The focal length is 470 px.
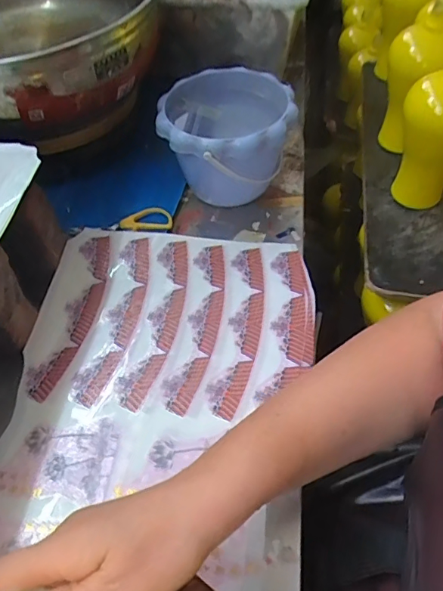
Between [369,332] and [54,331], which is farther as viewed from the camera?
[54,331]

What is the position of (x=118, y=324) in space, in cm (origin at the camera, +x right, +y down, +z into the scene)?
(-10.8, 3.0, 48.8)

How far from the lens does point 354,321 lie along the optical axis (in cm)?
106.2

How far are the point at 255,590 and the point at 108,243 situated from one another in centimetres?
37.7

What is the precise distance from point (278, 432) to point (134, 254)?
310 mm

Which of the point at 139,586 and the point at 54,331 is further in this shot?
the point at 54,331

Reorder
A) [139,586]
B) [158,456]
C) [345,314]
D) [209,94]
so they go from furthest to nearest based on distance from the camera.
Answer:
[345,314]
[209,94]
[158,456]
[139,586]

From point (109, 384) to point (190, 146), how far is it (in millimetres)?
254

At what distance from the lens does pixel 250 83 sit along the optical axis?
0.553m

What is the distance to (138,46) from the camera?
0.489 metres

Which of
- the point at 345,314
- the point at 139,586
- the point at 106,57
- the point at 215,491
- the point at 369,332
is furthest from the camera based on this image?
the point at 345,314

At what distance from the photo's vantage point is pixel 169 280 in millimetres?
516

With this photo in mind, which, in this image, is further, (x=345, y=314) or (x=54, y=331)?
(x=345, y=314)

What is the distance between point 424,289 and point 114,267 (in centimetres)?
38.2

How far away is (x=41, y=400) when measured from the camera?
439 mm

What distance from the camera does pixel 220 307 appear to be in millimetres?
493

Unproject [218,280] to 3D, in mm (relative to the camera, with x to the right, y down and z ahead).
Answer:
(-4, -16, 514)

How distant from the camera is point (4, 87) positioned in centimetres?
44.9

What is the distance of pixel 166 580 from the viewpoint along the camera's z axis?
0.784 ft

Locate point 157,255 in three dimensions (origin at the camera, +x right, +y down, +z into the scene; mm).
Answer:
(-73, -46, 534)

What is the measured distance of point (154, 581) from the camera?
23.7 centimetres

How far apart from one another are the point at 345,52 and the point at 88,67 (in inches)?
34.49

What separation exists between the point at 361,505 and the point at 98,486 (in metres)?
0.212
